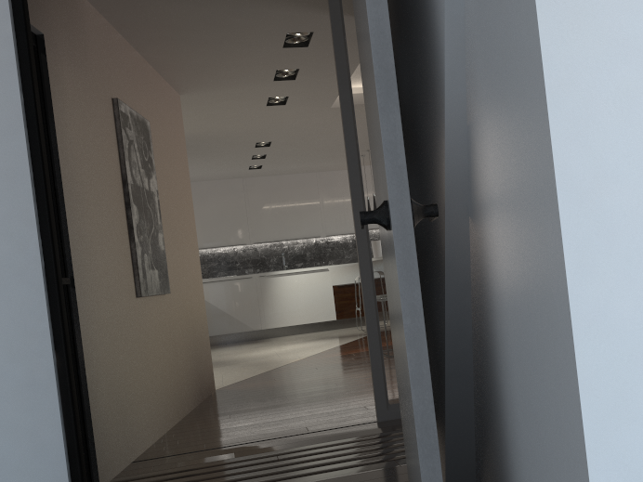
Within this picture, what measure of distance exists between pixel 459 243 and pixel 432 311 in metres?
0.36

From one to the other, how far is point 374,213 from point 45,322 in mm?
1113

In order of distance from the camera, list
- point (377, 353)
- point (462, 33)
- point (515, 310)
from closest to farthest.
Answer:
point (515, 310) → point (462, 33) → point (377, 353)

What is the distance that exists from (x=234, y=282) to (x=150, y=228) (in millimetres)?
7205

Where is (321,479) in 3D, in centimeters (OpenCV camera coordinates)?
(0, 101, 347)

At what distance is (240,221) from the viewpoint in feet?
42.7

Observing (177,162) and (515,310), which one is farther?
(177,162)

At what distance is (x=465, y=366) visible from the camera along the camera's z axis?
6.54 ft

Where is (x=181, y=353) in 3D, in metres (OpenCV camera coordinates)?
(-0.97, 0.80, 5.97)

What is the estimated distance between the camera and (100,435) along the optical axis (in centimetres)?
402

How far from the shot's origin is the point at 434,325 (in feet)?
6.88

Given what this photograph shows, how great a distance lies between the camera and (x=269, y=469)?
12.5ft

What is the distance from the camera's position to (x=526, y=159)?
1.09m

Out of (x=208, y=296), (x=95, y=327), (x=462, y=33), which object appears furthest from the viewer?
(x=208, y=296)

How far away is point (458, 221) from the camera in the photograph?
1758mm

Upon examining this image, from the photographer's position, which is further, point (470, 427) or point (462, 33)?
point (470, 427)

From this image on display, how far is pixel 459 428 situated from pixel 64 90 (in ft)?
9.39

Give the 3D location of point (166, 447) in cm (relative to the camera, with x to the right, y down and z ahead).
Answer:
(-86, 116, 474)

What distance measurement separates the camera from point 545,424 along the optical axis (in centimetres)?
115

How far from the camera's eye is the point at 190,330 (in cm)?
636

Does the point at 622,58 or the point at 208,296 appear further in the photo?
the point at 208,296

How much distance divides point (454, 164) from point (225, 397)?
5.17 meters

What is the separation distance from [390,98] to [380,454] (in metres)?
2.57
